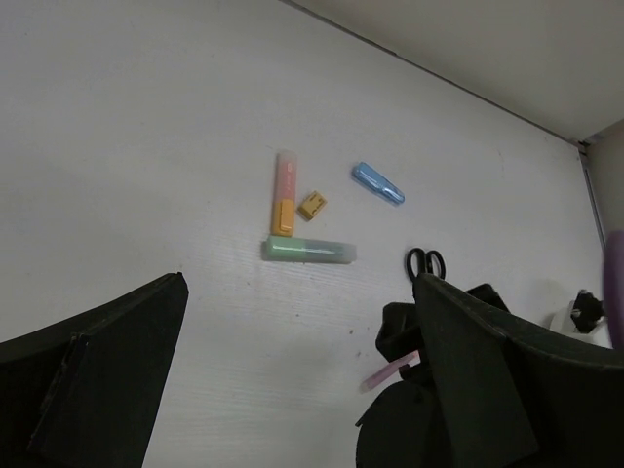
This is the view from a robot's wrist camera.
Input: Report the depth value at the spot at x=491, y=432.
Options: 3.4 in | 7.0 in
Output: 3.4 in
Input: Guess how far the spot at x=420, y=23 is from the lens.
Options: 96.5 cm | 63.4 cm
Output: 63.4 cm
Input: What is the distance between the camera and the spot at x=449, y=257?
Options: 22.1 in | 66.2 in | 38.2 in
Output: 22.1 in
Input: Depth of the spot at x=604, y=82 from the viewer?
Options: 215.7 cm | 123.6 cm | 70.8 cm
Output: 70.8 cm
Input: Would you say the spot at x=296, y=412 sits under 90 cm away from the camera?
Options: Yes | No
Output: Yes
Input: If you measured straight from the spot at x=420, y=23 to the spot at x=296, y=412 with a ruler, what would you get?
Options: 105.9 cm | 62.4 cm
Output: 62.4 cm
